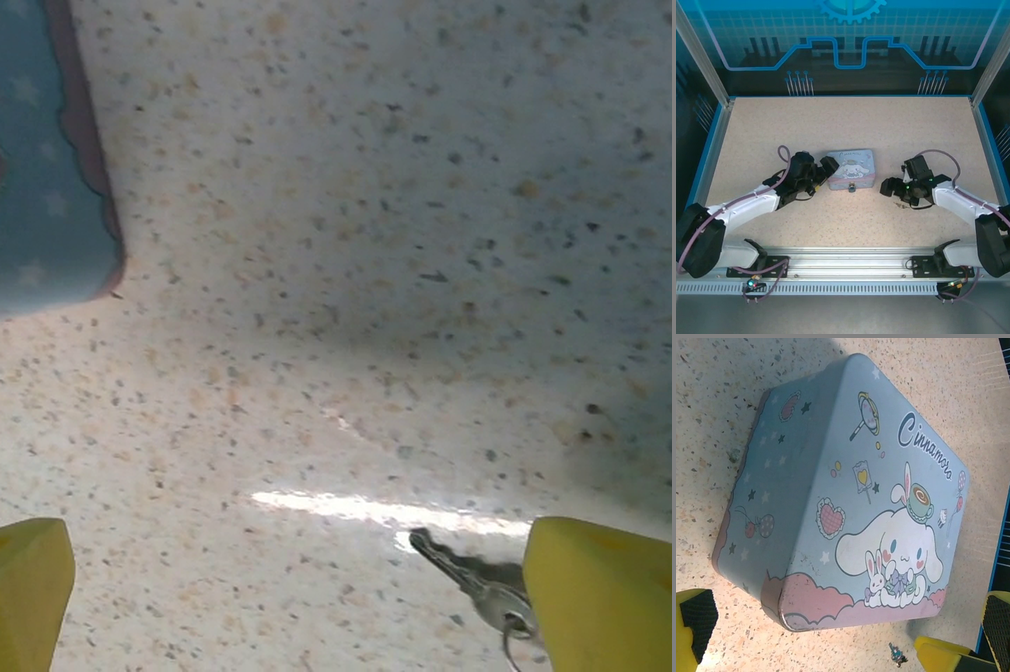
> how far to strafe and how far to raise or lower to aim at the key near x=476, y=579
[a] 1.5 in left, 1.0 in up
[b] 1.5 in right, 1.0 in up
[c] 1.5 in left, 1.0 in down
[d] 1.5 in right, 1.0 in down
d
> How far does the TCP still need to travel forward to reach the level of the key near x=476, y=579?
0.6 in.
